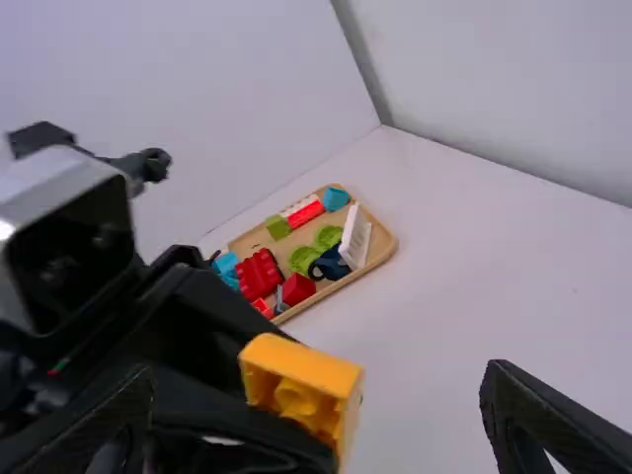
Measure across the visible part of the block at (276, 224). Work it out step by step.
Physical size ~ 4.0 cm
Edges: (272, 215), (283, 237)
Apparent size = sqrt((283 - 272)**2 + (237 - 215)**2) = 25 px
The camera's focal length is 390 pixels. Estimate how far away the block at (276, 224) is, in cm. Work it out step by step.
Distance from the camera = focal length * physical size / apparent size = 390 * 4.0 / 25 = 62.4 cm
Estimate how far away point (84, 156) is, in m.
0.121
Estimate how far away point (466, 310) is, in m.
0.370
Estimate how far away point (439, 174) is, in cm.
58.1
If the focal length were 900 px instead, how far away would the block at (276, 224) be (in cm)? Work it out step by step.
Distance from the camera = focal length * physical size / apparent size = 900 * 4.0 / 25 = 144.0 cm
